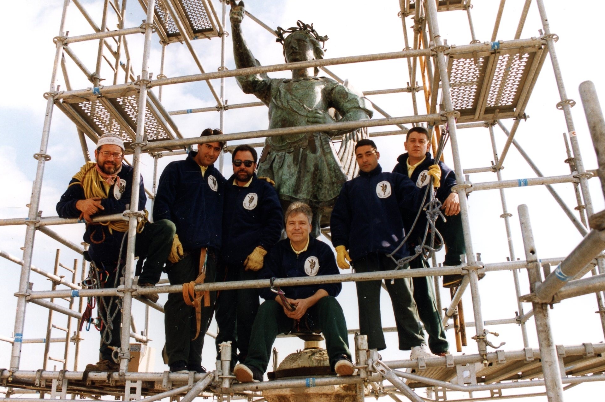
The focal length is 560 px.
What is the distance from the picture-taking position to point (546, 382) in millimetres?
2852

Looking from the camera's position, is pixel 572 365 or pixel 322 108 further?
pixel 322 108

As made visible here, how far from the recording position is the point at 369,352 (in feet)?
12.3

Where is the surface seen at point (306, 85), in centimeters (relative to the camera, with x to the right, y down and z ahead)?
(5, -133, 649)

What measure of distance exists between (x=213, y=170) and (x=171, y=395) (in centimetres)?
206

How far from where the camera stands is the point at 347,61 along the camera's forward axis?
15.1 ft

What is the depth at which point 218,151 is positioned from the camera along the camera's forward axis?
17.0 feet

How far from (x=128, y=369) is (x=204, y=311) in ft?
3.19

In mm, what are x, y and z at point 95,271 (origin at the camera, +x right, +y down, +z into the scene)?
(-1702, 581, 4667)

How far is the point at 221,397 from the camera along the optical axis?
16.8 feet

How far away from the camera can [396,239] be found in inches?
179

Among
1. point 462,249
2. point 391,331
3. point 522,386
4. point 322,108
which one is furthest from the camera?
point 391,331

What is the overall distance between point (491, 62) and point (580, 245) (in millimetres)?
3396

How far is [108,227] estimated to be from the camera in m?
4.66

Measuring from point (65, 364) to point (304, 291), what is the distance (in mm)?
4966

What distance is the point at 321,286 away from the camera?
4410 millimetres

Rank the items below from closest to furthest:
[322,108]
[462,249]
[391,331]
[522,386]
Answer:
[522,386] → [462,249] → [322,108] → [391,331]

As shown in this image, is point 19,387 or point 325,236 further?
point 325,236

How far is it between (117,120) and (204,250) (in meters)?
2.22

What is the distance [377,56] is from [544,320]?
8.56ft

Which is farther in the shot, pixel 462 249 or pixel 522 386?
pixel 462 249

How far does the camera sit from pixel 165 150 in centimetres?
720

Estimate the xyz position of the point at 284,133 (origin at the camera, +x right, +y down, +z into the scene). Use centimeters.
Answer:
(-14, -55, 459)
